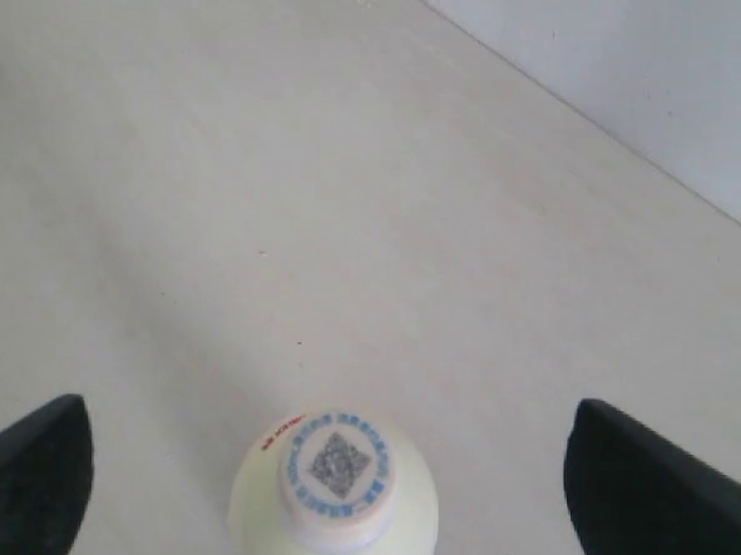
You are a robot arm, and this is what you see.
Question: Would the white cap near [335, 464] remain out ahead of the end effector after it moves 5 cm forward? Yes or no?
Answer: No.

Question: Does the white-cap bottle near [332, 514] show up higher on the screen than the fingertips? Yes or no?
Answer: No.

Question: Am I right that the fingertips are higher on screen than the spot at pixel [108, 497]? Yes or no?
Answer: Yes.

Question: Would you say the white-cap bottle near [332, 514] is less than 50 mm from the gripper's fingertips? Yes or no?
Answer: Yes.

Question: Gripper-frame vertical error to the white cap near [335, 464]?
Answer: 2.2 cm down.

